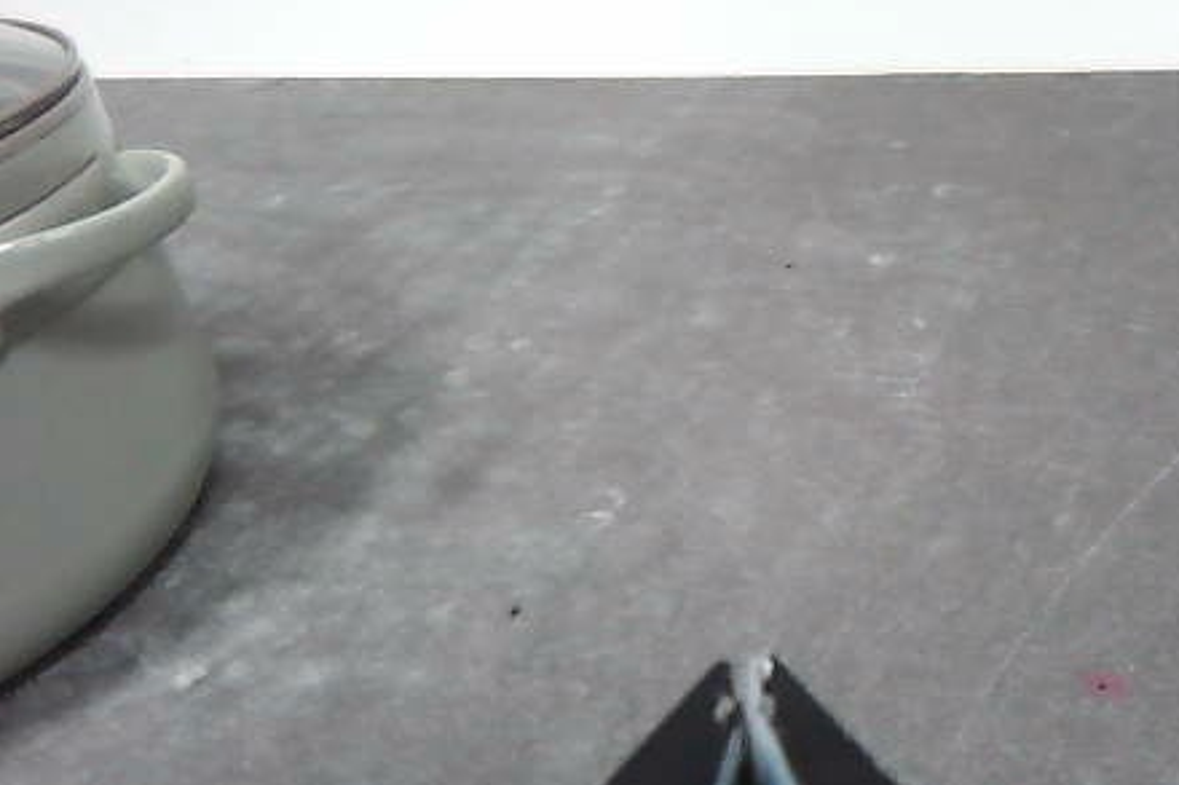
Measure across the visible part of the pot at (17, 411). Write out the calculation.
True span ≈ 18.7 cm
Edge pixels: (42, 28), (42, 660)
Span in the image = 660 − 28 = 632 px
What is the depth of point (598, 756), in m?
0.290
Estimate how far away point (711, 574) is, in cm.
34.6
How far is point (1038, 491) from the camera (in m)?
0.366
